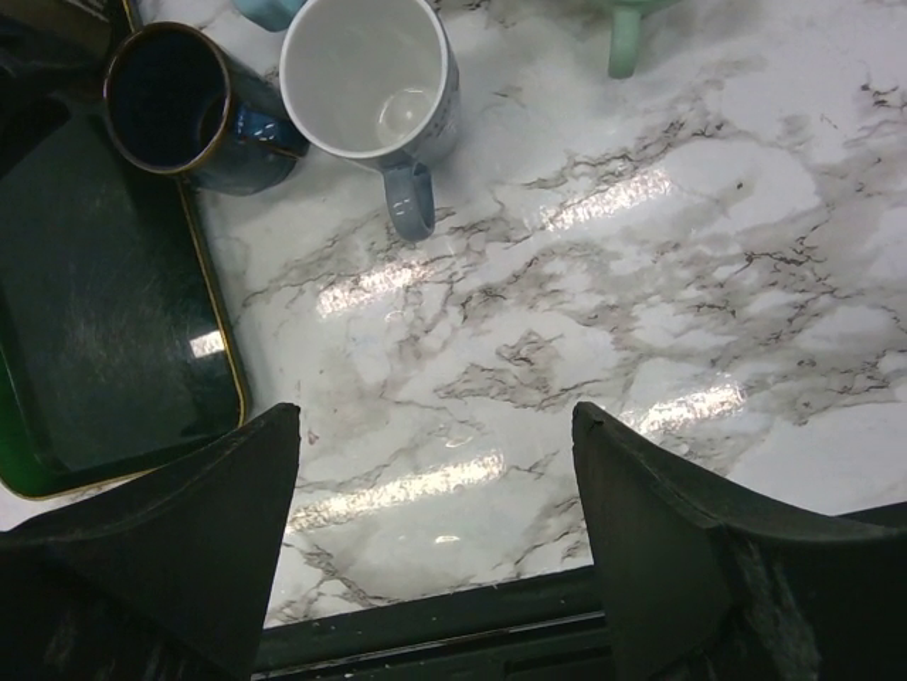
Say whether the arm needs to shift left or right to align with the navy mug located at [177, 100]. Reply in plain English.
The side of the gripper that the navy mug located at [177, 100] is on is the left.

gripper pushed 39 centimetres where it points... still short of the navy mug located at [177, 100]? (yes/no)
No

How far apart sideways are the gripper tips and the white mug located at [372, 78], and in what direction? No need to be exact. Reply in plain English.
Measured sideways from the fingers, the position of the white mug located at [372, 78] is 4 centimetres to the left.

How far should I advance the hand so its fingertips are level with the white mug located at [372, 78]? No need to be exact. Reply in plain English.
In the pointing direction, the distance still to close between the jaws and the white mug located at [372, 78] is 21 centimetres.

